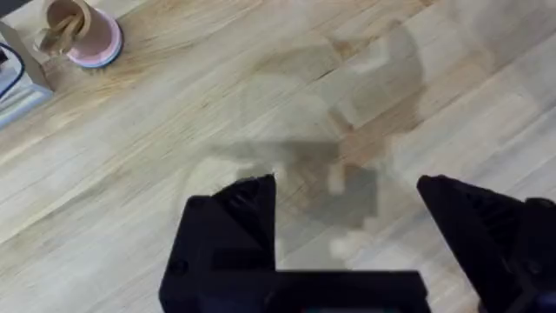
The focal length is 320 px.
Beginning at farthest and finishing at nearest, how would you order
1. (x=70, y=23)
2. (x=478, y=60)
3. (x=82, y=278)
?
1. (x=478, y=60)
2. (x=82, y=278)
3. (x=70, y=23)

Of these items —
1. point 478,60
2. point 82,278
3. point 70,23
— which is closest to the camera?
point 70,23

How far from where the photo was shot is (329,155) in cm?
44.7

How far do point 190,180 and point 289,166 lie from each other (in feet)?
0.456

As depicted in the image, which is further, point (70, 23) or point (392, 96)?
point (392, 96)

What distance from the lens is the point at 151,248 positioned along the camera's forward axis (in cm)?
43.0

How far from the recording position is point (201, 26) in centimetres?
45.5

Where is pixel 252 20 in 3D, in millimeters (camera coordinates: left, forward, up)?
(33, 458, 201)

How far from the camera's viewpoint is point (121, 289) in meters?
0.425

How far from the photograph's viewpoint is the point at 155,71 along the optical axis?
44.8cm

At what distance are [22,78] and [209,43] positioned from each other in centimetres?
23.9

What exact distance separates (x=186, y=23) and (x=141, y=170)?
21.9cm

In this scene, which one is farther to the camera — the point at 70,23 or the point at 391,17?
the point at 391,17

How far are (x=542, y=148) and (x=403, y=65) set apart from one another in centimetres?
23.4

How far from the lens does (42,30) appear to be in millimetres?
349

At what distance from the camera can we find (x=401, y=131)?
1.485ft

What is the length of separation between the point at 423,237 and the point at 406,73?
23.6cm

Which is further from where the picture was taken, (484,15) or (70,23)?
(484,15)

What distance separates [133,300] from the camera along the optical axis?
42.5 cm

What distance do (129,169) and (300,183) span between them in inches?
9.36

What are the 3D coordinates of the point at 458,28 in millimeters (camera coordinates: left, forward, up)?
(-270, 467, 194)

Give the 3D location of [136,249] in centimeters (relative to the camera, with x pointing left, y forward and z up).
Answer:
(18.8, 43.0, -12.1)

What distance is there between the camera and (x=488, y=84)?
462 mm
